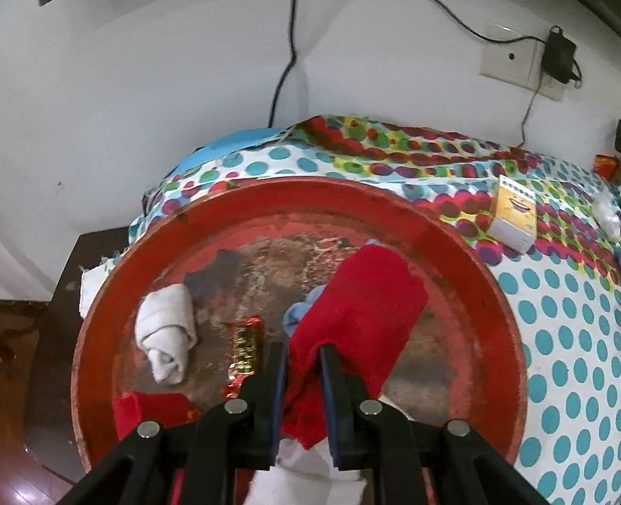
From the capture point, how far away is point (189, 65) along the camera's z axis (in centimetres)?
28.6

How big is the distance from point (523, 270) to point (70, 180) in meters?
0.715

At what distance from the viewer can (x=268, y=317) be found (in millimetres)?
212

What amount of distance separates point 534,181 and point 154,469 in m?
0.486

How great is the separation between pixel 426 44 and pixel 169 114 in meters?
0.357

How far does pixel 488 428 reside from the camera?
138 mm

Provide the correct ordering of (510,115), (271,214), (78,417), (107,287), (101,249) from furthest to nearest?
(101,249)
(510,115)
(271,214)
(107,287)
(78,417)

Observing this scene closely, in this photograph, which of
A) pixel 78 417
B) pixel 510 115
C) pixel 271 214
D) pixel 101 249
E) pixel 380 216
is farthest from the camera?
pixel 101 249

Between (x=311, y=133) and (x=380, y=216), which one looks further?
(x=311, y=133)

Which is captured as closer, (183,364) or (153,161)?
(183,364)

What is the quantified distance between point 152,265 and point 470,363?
0.910ft

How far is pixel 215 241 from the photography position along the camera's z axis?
10.22 inches

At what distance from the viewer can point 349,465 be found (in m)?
0.060

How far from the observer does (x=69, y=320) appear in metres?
0.368

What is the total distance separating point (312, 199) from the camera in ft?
0.860

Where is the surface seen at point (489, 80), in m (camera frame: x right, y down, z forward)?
(0.252, -0.248, 0.291)

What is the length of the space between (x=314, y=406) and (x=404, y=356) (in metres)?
0.102

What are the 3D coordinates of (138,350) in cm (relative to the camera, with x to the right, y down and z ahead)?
(-14.2, 7.9, 19.4)

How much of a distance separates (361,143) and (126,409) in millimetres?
366

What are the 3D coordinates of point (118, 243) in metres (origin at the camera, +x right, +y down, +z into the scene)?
(-0.377, -0.025, 0.470)

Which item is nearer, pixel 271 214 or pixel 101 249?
pixel 271 214

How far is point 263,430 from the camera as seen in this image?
0.214 ft

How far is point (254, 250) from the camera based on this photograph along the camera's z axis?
9.93 inches
